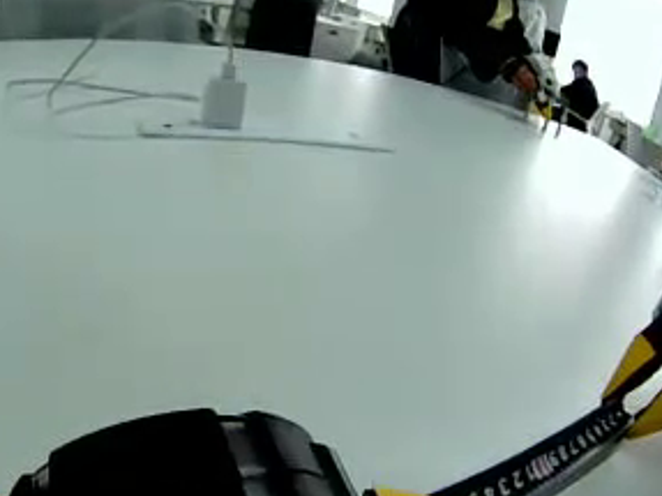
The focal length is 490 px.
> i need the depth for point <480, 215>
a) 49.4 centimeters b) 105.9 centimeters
a) 49.4 centimeters
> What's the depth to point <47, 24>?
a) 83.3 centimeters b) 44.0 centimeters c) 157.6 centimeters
a) 83.3 centimeters
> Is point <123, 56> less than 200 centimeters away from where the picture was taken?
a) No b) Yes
b) Yes
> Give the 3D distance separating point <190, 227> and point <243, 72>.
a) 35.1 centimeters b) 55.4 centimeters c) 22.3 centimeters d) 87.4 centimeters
b) 55.4 centimeters
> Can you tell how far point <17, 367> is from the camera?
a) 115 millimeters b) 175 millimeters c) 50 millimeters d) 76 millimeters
b) 175 millimeters
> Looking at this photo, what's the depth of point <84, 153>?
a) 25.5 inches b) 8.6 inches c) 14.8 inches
c) 14.8 inches
